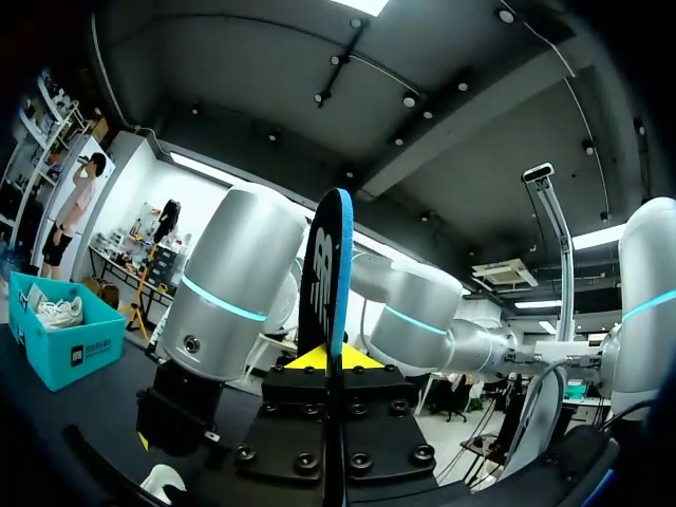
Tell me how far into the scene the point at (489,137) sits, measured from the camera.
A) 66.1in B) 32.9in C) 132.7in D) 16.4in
A
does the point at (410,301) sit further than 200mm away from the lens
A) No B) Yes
B
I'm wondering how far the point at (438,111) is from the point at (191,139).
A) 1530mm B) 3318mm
B
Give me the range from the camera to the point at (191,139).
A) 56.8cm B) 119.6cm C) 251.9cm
C
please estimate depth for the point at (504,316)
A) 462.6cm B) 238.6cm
A
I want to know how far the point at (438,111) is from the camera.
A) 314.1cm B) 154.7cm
B
